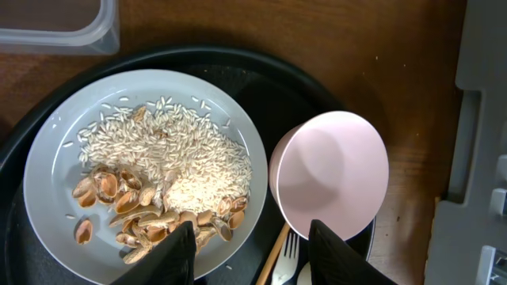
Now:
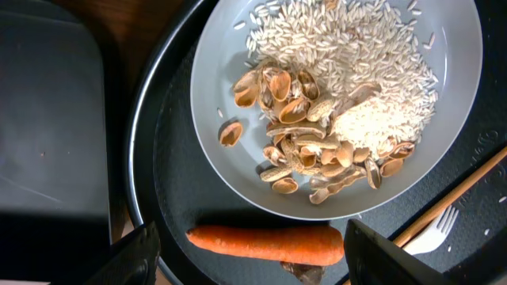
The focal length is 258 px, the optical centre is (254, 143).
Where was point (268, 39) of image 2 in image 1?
[95, 150]
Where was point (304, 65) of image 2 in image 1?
[127, 165]
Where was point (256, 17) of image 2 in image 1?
[81, 137]
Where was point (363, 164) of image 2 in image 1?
[210, 224]
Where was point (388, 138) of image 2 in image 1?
[222, 199]
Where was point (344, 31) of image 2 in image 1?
[152, 134]
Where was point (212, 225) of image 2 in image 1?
out of view
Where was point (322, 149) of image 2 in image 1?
[166, 223]
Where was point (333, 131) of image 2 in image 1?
[170, 207]
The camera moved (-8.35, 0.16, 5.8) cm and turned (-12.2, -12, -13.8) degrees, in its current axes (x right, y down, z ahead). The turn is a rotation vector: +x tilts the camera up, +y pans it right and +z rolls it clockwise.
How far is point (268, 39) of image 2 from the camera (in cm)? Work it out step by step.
Match in image 1: (95, 150)
Lens distortion: small
Corrected for the turn = (95, 150) rotated by (12.2, 12, 13.8) degrees = (167, 67)
Shift in x = 167 − 268 = -101 px
Pixels from centre = 167 − 254 = -87 px
Depth = (focal length × move right − pixels from centre × move ahead) / shift = (258 × (-8.35) − (-87) × 5.8) / (-101) = (-2154.3 − (-504.6)) / (-101) = -1649.7 / (-101) = 16.3 cm
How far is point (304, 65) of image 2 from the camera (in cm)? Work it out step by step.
Match in image 1: (127, 165)
Lens distortion: small
Corrected for the turn = (127, 165) rotated by (12.2, 12, 13.8) degrees = (192, 88)
Shift in x = 192 − 304 = -112 px
Pixels from centre = 192 − 254 = -62 px
Depth = (focal length × move right − pixels from centre × move ahead) / shift = (258 × (-8.35) − (-62) × 5.8) / (-112) = (-2154.3 − (-359.6)) / (-112) = -1794.7 / (-112) = 16.0 cm
